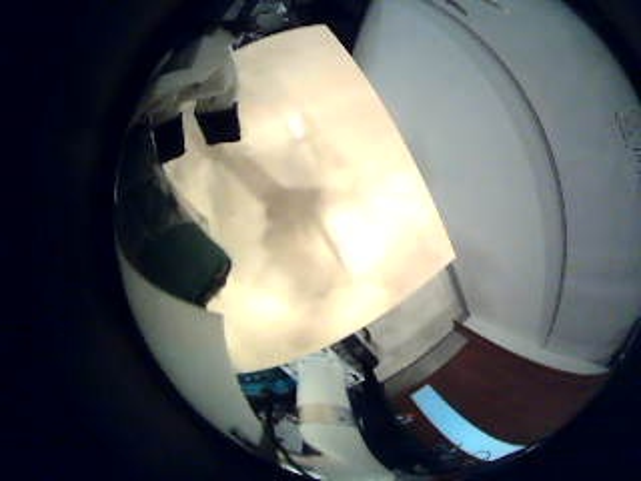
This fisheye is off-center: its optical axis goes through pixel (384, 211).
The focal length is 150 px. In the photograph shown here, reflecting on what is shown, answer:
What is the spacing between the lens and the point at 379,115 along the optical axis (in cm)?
25.8

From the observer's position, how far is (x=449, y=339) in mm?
1069

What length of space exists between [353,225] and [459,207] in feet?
2.376

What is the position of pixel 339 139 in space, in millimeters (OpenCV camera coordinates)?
(-75, -120, 229)

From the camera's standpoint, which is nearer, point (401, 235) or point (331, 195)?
point (331, 195)

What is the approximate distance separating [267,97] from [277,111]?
0.161 feet

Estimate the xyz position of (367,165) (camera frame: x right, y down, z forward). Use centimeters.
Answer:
(-2.8, -7.7, 24.2)

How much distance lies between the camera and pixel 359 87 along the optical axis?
248mm

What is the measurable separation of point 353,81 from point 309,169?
8.46 inches

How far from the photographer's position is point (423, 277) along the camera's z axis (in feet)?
0.857

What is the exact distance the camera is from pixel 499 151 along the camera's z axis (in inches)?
18.22

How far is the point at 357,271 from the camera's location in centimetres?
22.3

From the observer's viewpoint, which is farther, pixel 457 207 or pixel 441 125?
pixel 457 207

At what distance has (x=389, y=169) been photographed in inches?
10.03

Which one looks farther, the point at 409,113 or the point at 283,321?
the point at 409,113

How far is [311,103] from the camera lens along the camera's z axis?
0.702 feet

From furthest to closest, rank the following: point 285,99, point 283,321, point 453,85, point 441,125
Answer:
point 441,125 → point 453,85 → point 285,99 → point 283,321

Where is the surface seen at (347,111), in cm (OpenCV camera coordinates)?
(-6.7, -18.2, 23.7)

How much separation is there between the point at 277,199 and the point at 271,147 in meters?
0.086

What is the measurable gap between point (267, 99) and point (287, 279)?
0.314m

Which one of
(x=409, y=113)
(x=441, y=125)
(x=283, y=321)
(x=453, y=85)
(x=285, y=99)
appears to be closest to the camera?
(x=283, y=321)

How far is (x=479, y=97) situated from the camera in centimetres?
41.5

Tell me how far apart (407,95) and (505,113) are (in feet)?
1.735
